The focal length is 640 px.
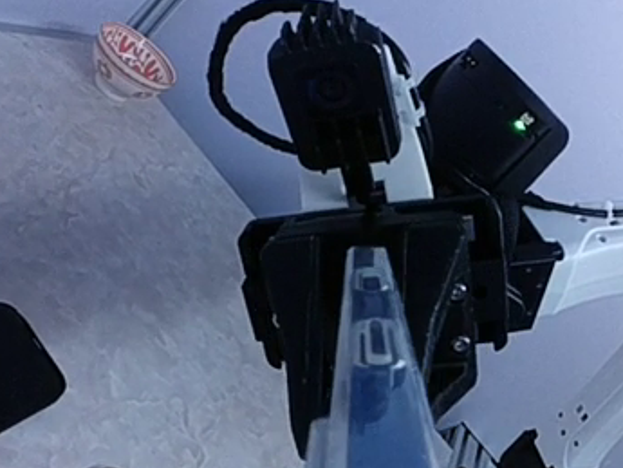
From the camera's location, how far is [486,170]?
0.989ft

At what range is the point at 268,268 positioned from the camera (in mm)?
227

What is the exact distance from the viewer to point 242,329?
605 mm

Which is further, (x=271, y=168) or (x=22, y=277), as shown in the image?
(x=271, y=168)

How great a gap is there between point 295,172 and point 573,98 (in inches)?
14.85

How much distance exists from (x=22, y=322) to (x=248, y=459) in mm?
205

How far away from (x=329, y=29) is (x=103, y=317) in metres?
0.350

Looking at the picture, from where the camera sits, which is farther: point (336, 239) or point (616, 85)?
point (616, 85)

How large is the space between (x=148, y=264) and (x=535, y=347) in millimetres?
515

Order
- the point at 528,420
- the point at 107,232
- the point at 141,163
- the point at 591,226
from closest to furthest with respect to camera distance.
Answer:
the point at 591,226 → the point at 107,232 → the point at 141,163 → the point at 528,420

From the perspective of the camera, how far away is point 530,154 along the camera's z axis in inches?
11.78

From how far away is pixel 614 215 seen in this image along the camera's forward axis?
0.384 m

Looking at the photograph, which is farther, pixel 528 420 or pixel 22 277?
pixel 528 420

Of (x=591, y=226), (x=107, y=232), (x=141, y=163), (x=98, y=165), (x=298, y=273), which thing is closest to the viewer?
(x=298, y=273)

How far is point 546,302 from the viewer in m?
0.361

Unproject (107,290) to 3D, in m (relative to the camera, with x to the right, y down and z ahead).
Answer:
(-0.164, 0.043, 0.494)

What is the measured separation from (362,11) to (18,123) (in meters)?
0.464

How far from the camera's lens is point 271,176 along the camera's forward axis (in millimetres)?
878

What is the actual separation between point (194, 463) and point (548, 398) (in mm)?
553

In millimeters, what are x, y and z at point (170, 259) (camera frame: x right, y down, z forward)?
(-134, 23, 598)

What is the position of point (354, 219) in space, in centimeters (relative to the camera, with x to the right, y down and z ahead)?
(1.6, -0.5, 23.5)

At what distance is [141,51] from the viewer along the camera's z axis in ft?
2.505

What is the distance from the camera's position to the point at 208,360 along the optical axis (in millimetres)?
530
